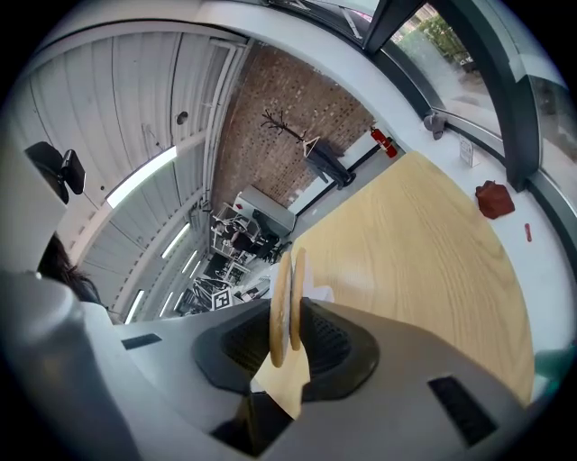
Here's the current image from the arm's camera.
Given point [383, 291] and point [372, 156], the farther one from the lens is point [372, 156].
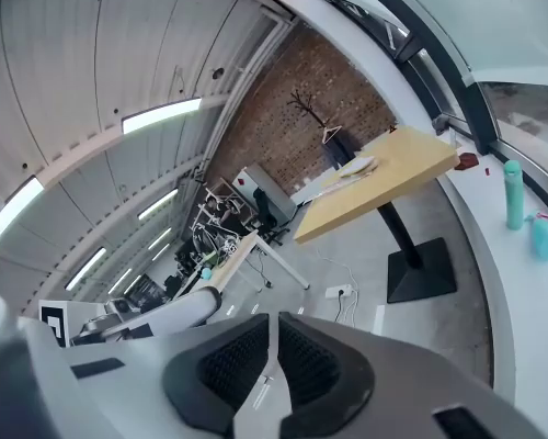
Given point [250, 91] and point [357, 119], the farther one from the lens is point [250, 91].
